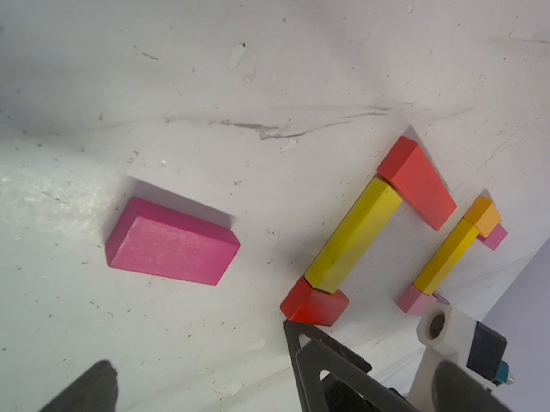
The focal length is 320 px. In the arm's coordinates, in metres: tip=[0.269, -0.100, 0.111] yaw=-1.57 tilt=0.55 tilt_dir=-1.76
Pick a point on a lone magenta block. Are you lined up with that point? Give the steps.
Lone magenta block: pixel (171, 240)
Spot straight below the gripper: (189, 226)
Gap right in the picture ≈ -0.010 m
Gap up in the picture ≈ -0.003 m
Picture right, in the arm's axes = (cos(yaw), sin(yaw)) = (cos(-1.57), sin(-1.57)) = (0.001, -1.000)
Picture up, in the arm's axes = (-sin(yaw), cos(yaw)) = (1.000, 0.001)
Move = gap right × picture right + gap up × picture up = -0.010 × (0.001, -1.000) + (-0.003) × (1.000, 0.001) = (-0.003, 0.010) m
New position = tip + move = (0.269, -0.100) + (-0.003, 0.010) = (0.266, -0.090) m
Length of the move = √((-0.003)² + 0.010²) = 0.010 m
Lined up (within 0.02 m)? 0.010 < 0.02, so yes
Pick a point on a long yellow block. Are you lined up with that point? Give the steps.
Long yellow block: pixel (354, 234)
Spot straight below the gripper: (189, 226)
Gap right in the picture ≈ 0.114 m
Gap up in the picture ≈ -0.051 m
Picture right, in the arm's axes = (cos(yaw), sin(yaw)) = (cos(-1.57), sin(-1.57)) = (0.001, -1.000)
Picture up, in the arm's axes = (-sin(yaw), cos(yaw)) = (1.000, 0.001)
Move = gap right × picture right + gap up × picture up = 0.114 × (0.001, -1.000) + (-0.051) × (1.000, 0.001) = (-0.051, -0.114) m
New position = tip + move = (0.269, -0.100) + (-0.051, -0.114) = (0.218, -0.214) m
Length of the move = √((-0.051)² + (-0.114)²) = 0.125 m
Lined up (within 0.02 m)? 0.125 ≥ 0.02, so no
